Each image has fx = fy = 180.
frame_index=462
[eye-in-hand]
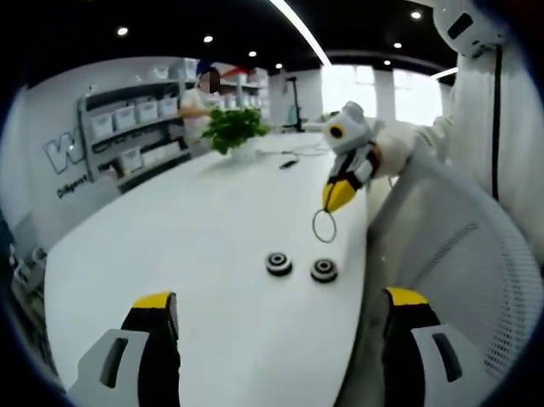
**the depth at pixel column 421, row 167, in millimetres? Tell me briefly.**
232 mm or so.

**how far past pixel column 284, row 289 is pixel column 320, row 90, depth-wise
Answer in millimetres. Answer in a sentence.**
My estimate is 4134 mm.

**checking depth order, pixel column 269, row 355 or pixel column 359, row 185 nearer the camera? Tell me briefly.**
Pixel column 269, row 355.

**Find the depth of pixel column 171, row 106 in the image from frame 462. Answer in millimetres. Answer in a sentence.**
It's roughly 1888 mm from the lens.

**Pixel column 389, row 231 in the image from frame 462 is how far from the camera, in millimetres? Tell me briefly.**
Roughly 282 mm from the viewpoint.

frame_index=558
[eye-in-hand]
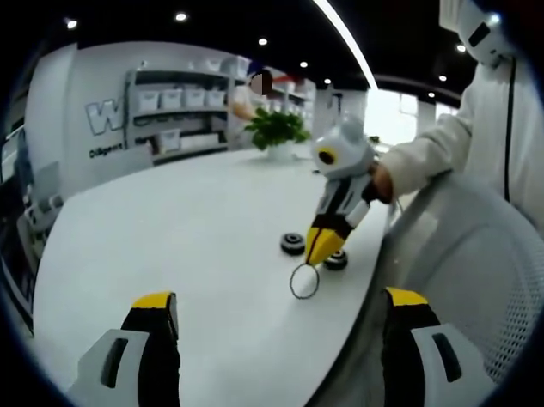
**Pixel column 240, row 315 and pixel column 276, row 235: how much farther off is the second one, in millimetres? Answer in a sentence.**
My estimate is 160 mm.

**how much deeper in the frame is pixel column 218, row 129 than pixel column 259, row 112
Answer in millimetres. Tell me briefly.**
Estimated 1993 mm.

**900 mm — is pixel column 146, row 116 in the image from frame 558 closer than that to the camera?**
no

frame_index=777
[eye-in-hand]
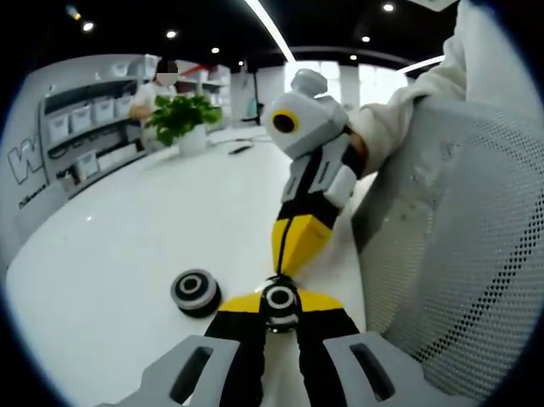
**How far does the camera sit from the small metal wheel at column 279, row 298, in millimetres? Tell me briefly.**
Maybe 120 mm.

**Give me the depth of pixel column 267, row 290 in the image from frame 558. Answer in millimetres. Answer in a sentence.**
It's about 220 mm away.

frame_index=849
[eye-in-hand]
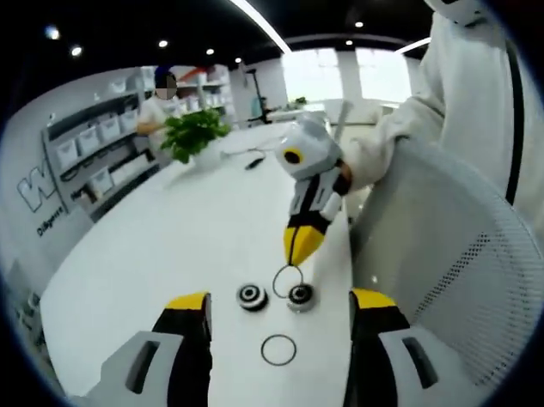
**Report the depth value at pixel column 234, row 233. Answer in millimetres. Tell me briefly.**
Approximately 388 mm.

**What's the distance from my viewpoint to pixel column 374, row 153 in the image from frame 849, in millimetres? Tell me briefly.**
248 mm, roughly.

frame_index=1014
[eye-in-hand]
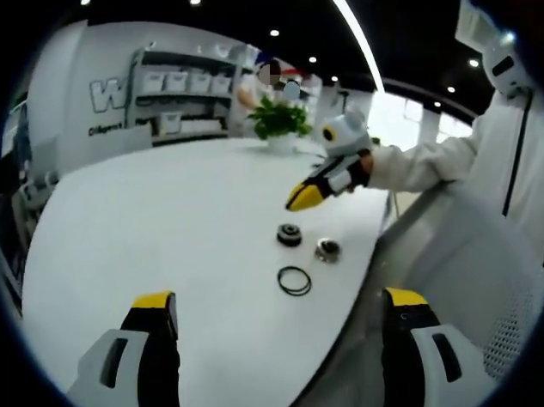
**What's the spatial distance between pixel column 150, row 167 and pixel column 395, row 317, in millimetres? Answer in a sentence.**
I'd say 763 mm.

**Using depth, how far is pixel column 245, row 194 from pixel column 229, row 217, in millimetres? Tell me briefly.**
~118 mm

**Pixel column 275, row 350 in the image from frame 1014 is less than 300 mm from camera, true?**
yes

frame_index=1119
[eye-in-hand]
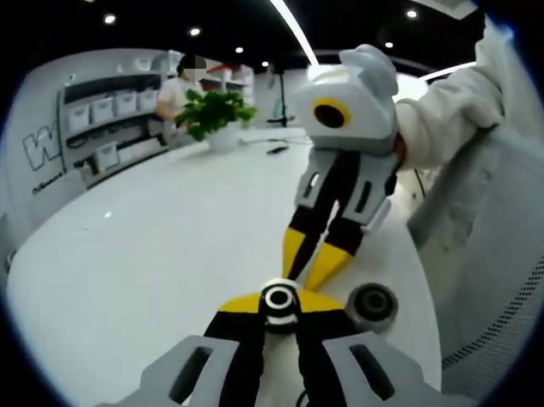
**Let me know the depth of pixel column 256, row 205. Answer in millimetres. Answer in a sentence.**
It's about 292 mm away.

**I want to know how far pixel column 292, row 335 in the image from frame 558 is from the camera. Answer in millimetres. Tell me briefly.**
Maybe 158 mm.

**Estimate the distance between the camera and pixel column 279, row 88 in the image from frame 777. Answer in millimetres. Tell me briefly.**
Close to 4443 mm.

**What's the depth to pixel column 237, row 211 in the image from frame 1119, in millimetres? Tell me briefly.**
Estimated at 278 mm.

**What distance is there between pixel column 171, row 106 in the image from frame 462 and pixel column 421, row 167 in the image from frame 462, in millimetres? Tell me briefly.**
Approximately 2599 mm.

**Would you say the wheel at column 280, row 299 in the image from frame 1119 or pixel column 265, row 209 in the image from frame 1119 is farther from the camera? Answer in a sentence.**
Pixel column 265, row 209 in the image from frame 1119 is more distant.

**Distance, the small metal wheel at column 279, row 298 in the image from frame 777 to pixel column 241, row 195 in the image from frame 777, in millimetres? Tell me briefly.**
230 mm

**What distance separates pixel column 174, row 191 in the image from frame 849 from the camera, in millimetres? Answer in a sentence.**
It's roughly 709 mm from the lens.

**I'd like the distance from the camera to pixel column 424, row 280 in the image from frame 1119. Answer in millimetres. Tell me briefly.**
Close to 125 mm.

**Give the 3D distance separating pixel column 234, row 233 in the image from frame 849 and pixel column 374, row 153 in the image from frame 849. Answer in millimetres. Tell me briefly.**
Roughly 317 mm.

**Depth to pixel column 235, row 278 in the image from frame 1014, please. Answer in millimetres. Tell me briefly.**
Close to 218 mm.

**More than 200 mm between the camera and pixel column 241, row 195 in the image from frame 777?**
yes

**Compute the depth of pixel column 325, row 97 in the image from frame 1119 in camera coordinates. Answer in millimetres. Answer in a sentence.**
Pixel column 325, row 97 in the image from frame 1119 sits about 103 mm away.

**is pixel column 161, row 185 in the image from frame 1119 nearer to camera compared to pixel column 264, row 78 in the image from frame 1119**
yes

